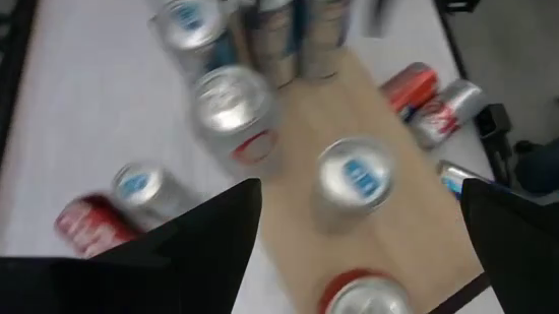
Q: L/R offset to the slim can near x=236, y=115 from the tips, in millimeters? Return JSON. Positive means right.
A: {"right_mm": -75}
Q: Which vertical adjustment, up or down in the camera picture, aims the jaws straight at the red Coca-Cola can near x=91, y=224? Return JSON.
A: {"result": "down"}
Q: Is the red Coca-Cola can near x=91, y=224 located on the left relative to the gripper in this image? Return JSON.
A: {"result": true}
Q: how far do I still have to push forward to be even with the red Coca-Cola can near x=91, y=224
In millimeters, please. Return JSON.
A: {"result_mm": 224}
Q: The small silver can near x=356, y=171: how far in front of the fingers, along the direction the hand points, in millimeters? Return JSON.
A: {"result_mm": 95}
